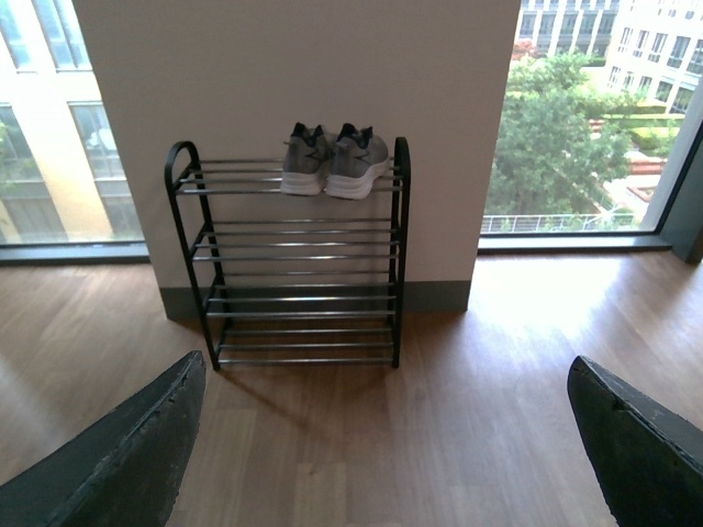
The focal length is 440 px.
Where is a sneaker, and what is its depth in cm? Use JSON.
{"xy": [359, 159], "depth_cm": 83.4}
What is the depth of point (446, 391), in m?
1.046
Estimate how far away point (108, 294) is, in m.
1.400
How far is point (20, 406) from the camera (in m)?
1.013
